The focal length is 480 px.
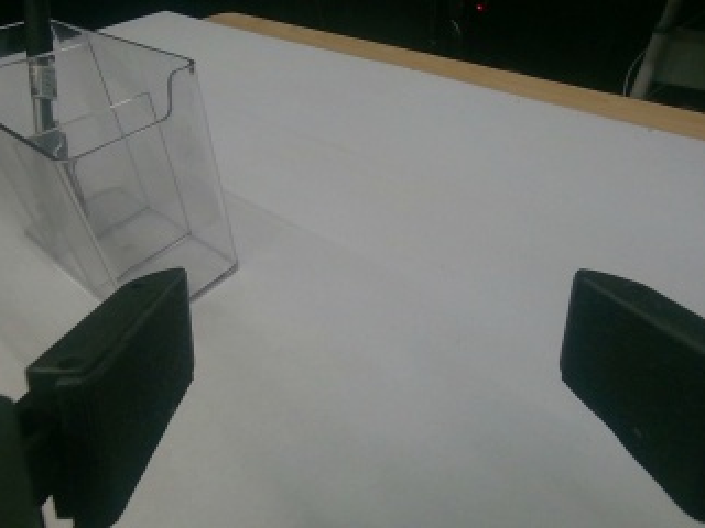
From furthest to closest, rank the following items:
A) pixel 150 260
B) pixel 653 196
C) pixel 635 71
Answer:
pixel 635 71 → pixel 653 196 → pixel 150 260

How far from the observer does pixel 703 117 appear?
404 millimetres

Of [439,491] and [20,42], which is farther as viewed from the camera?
[20,42]

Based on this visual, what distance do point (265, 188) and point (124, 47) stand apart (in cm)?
11.7

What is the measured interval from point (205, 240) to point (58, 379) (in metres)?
0.163

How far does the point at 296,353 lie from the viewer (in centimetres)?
20.1

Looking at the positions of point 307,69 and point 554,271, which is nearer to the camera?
point 554,271

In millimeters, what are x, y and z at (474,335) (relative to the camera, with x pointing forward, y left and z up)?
(208, -52, -31)

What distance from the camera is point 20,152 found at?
0.172 meters

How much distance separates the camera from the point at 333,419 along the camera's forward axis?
178 millimetres

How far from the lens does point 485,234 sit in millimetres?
261

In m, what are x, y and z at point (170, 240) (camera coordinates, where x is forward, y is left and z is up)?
(0.199, 0.077, 0.010)

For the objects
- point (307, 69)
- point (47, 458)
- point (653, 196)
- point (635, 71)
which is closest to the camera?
point (47, 458)

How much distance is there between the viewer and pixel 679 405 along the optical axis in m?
0.069

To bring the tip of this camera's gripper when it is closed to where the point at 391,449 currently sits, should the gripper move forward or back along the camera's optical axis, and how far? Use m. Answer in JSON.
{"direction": "forward", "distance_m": 0.056}

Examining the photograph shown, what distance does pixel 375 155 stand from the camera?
327 millimetres

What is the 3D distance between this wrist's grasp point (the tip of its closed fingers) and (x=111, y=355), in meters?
0.061

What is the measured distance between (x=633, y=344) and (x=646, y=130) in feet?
1.106

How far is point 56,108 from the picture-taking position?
223 millimetres

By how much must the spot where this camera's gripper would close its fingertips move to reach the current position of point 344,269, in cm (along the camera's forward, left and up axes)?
(12.7, 0.6, 0.4)

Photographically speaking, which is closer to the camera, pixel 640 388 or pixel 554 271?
pixel 640 388

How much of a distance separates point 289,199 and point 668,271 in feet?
0.659

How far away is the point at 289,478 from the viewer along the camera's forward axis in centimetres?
16.1

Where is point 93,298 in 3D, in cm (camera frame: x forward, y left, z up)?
(22.5, 12.6, -1.7)

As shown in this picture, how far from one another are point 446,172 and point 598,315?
0.783ft

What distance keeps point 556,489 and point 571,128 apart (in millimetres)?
274

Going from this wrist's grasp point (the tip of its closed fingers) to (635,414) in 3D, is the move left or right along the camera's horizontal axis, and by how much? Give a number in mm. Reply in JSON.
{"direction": "right", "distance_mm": 42}
